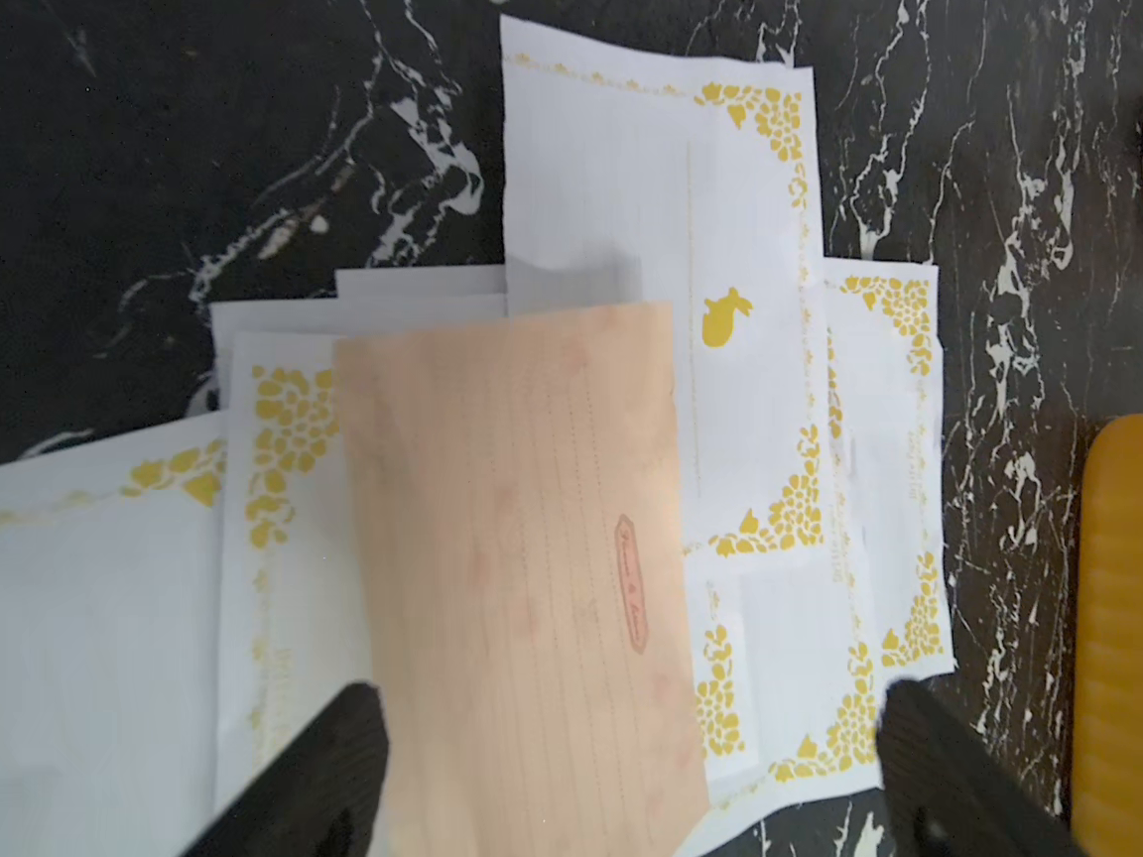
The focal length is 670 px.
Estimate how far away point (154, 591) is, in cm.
13.2
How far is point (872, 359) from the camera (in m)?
0.242
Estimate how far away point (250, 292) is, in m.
0.148
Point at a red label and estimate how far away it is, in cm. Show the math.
Location: (631, 583)
Opposite edges: (621, 515), (642, 651)
Size in pixels = √((642 - 621)² + (651 - 515)²) = 138 px
True size ≈ 3.5 cm
Depth = focal length × true size / size in pixels = 670 × 3.5 / 138 = 17.0 cm
